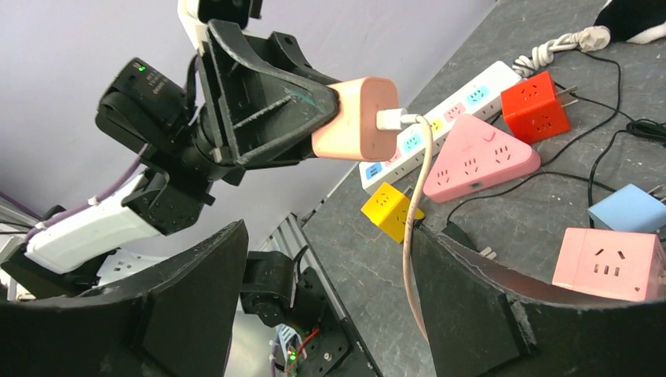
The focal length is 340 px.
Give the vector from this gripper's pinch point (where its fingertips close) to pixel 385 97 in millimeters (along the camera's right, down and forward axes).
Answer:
(29, -63, 22)

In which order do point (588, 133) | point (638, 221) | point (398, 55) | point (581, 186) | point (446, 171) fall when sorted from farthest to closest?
point (398, 55)
point (446, 171)
point (588, 133)
point (581, 186)
point (638, 221)

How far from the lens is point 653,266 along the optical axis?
9.65 inches

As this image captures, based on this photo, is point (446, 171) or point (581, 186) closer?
point (581, 186)

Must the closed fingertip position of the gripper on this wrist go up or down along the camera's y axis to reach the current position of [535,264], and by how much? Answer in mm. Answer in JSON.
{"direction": "down", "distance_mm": 63}

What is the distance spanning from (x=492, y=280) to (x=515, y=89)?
43.8 cm

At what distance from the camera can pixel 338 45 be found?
0.708m

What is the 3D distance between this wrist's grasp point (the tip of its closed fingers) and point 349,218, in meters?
0.492

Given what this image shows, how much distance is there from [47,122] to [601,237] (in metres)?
0.802

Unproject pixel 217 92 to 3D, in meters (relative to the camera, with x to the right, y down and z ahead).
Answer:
(-0.079, -0.068, 0.237)

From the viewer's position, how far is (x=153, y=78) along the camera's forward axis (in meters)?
0.277

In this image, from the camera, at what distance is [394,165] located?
585 mm

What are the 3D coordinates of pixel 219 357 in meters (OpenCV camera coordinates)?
(-0.037, 0.056, 0.112)

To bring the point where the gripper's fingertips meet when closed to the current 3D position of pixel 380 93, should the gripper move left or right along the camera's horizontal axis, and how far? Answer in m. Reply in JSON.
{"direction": "right", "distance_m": 0.026}

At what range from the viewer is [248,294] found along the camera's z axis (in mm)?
440

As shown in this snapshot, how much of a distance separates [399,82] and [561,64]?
0.350 m

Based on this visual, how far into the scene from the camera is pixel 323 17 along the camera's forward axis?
0.677 meters

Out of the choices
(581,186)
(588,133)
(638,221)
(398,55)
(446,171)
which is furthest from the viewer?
(398,55)

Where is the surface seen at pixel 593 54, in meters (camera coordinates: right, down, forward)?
(0.357, -0.184, 0.458)

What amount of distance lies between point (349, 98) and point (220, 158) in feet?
0.325

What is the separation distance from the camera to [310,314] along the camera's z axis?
502mm

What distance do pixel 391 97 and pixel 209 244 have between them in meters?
0.115

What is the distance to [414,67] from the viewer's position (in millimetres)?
781

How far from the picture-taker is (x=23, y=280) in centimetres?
40.2

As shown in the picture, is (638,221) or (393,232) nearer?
(638,221)

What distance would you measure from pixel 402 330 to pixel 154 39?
0.622 m

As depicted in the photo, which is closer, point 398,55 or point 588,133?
point 588,133
